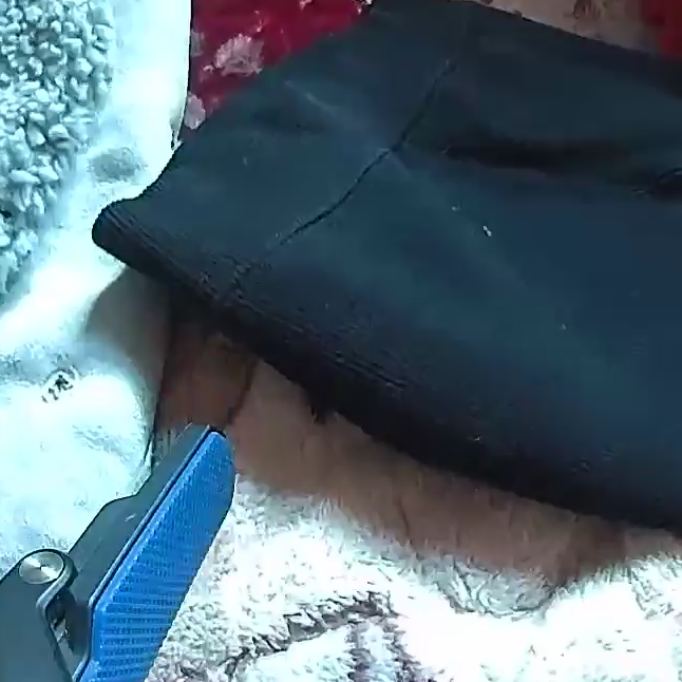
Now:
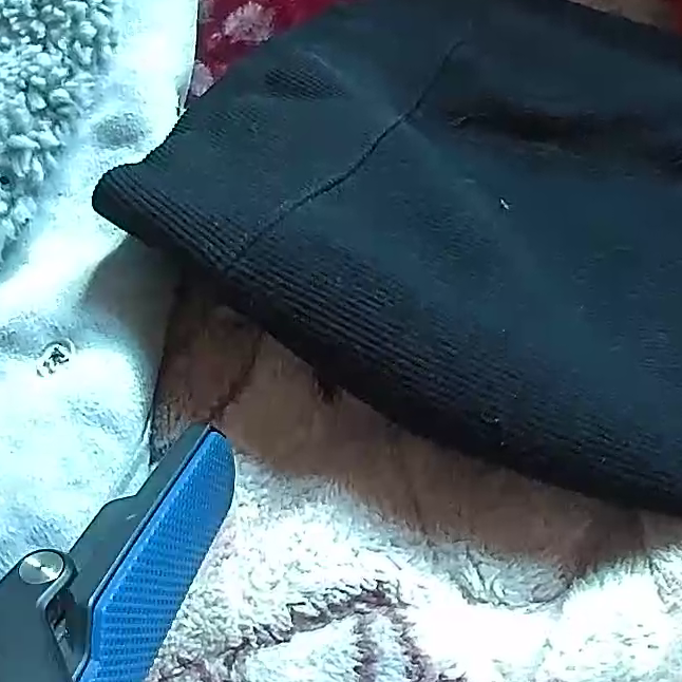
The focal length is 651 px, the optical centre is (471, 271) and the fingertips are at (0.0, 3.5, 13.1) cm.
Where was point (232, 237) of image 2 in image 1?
[227, 268]
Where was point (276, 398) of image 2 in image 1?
[270, 421]
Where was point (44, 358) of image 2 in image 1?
[49, 385]
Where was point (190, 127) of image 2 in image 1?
[184, 160]
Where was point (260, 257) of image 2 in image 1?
[253, 287]
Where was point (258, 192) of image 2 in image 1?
[250, 224]
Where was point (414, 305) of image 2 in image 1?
[403, 329]
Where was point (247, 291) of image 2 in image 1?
[242, 319]
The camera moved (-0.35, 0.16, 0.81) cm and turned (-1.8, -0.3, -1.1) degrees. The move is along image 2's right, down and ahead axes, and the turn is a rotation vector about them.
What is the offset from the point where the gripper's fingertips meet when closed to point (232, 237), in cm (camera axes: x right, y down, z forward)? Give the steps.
In image 1: (227, 268)
Lens distortion: small
Corrected for the turn = (227, 268) rotated by (1.8, 0.3, 1.1) degrees = (231, 243)
Shift in y = 243 - 237 = 6 px, too small to triangulate
Depth by eye: about 15.5 cm
Right of the camera: about -6.0 cm
Down from the camera: about -0.9 cm
From the fingertips = (right, down, depth) - fingertips = (-6.0, -0.9, 15.5) - (0.0, 3.5, 13.1) = (-6.0, -4.4, 2.4) cm
Between the fingers? no
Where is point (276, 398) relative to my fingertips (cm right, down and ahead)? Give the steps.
In image 1: (270, 421)
Lens distortion: small
Corrected for the turn = (270, 421) rotated by (1.8, 0.3, 1.1) degrees = (272, 396)
Shift in x = 272 - 276 = -4 px, too small to triangulate
Depth by eye: about 16.2 cm
Right of the camera: about -5.1 cm
Down from the camera: about 3.3 cm
From the fingertips = (right, down, depth) - fingertips = (-5.1, 3.3, 16.2) - (0.0, 3.5, 13.1) = (-5.1, -0.2, 3.1) cm
Between the fingers? no
